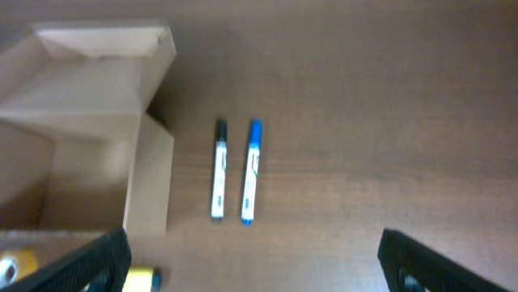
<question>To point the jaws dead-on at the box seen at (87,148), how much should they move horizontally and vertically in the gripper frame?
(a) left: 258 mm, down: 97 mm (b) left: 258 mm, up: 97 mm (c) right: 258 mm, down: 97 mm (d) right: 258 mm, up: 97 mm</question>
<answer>a</answer>
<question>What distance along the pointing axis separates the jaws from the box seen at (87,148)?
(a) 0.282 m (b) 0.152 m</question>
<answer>a</answer>
